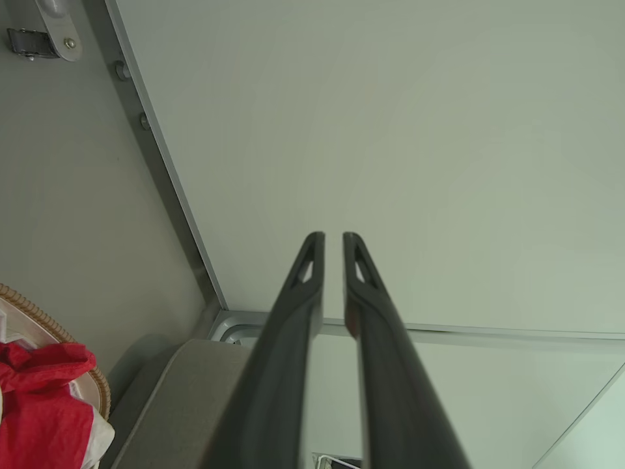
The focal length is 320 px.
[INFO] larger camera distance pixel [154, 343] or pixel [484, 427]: pixel [484, 427]
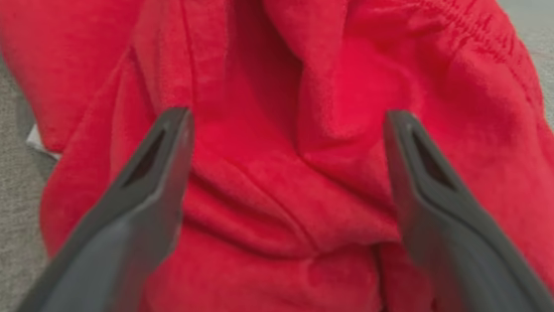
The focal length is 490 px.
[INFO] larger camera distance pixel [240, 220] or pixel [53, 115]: pixel [53, 115]
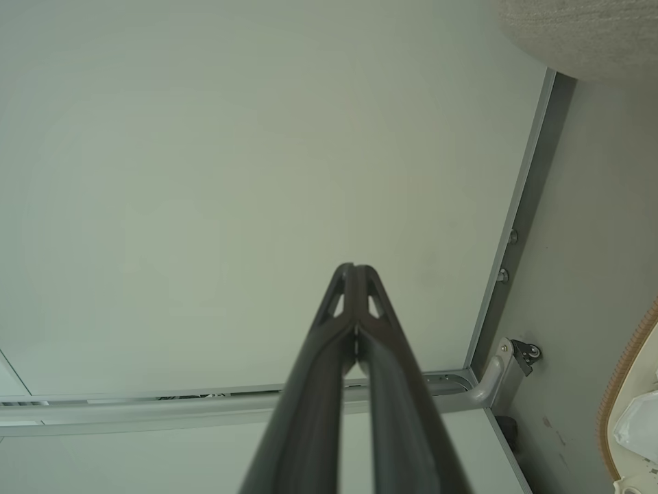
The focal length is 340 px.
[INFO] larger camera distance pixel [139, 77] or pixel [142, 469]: pixel [142, 469]
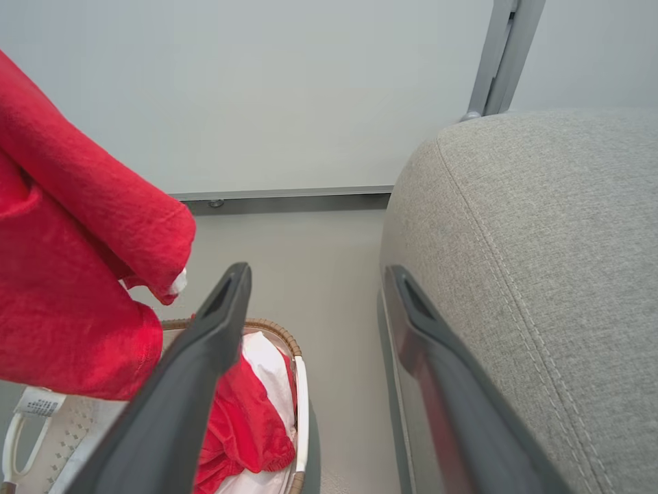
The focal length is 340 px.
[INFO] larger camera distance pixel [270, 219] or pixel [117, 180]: pixel [270, 219]
